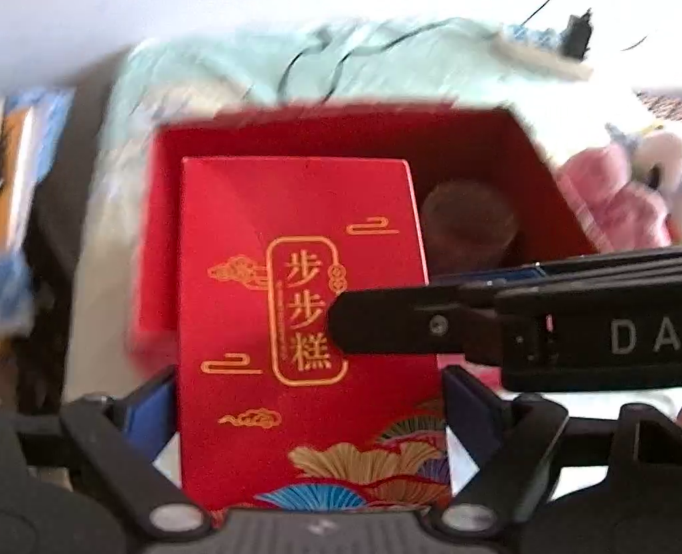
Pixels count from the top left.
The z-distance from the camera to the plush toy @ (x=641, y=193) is 378 mm.
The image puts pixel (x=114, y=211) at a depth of 451 mm.
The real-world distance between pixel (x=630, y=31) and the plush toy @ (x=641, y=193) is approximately 684 mm.
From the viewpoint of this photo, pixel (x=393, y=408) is 132 mm away.
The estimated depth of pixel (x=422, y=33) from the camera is 706 mm.
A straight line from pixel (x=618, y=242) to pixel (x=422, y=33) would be 491 mm long.
